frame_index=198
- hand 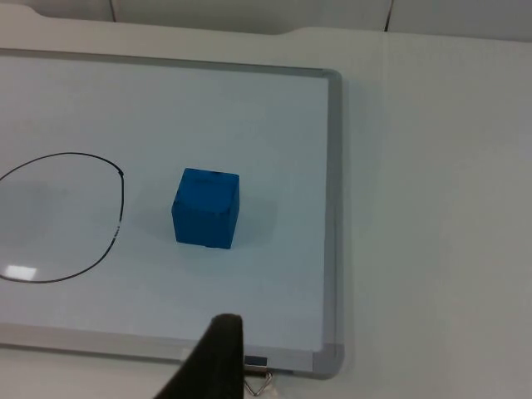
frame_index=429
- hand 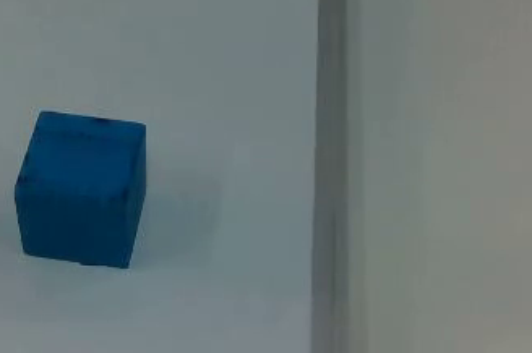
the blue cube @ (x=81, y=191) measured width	58 millimetres.
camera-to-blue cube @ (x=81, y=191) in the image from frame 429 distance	417 millimetres.
